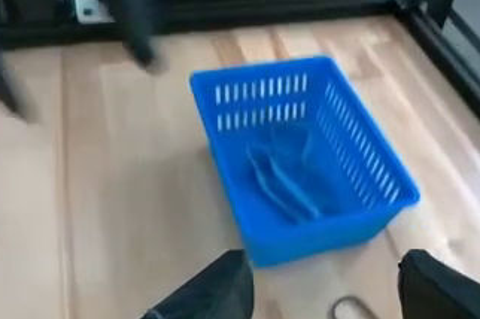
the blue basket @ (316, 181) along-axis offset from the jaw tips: 25.3 cm
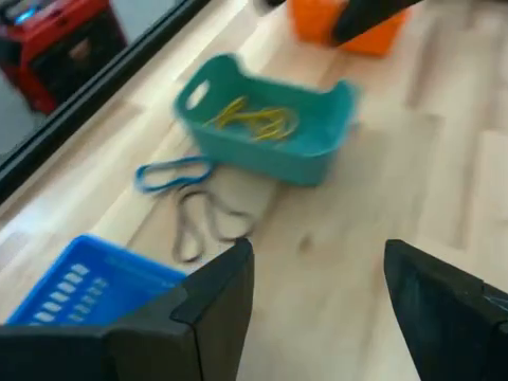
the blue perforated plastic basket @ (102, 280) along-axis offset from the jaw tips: 12.4 cm
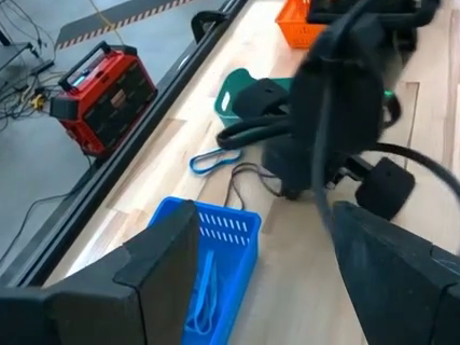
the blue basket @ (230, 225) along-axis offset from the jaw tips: 20.8 cm
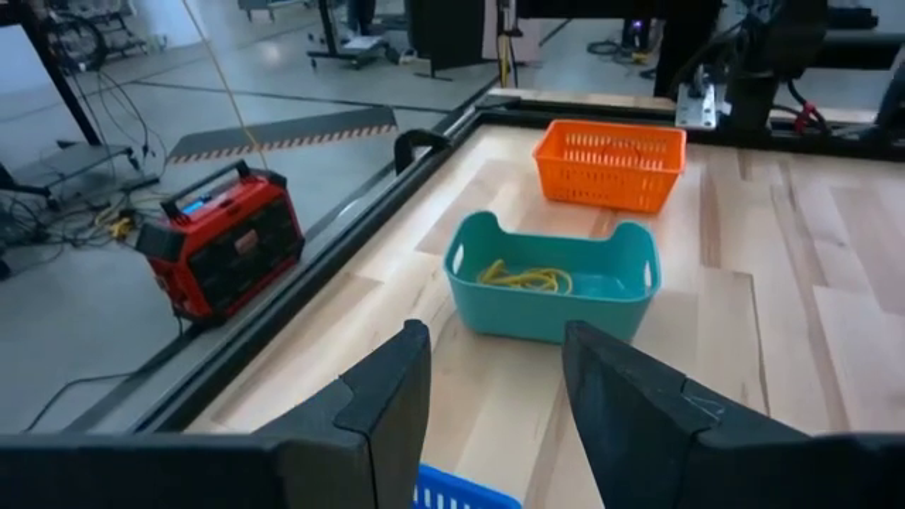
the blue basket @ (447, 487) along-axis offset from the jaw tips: 6.9 cm
